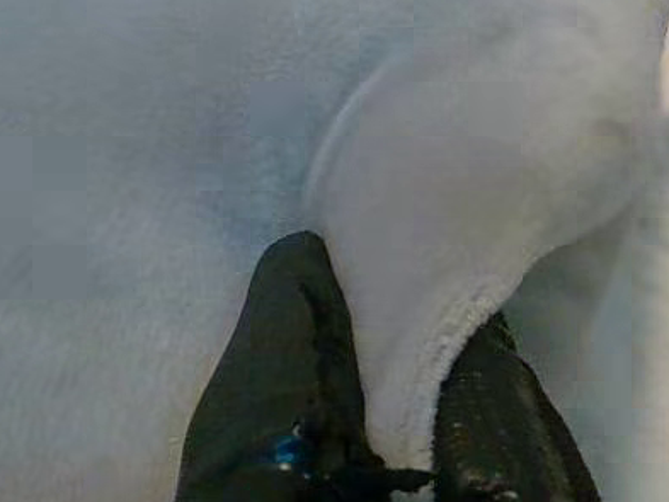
Prompt: Say the depth of the spot at (x=538, y=211). (in centimetres)
Response: 8.1

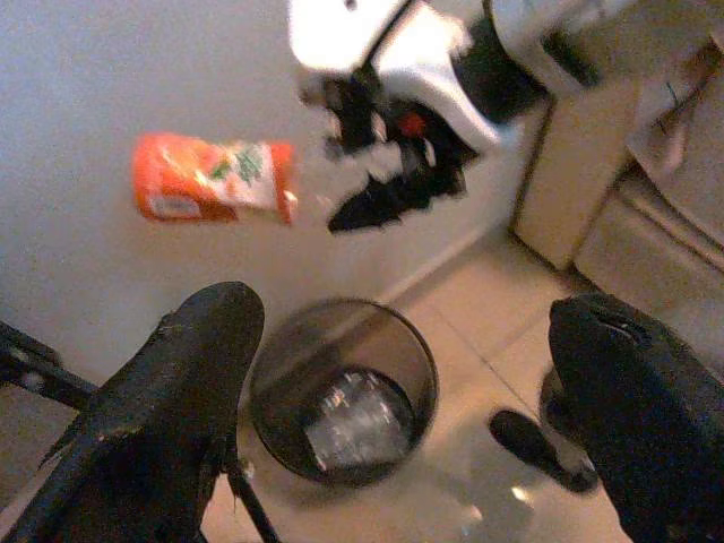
Prompt: Say the depth of the spot at (x=149, y=144). (in centimetres)
Response: 30.1

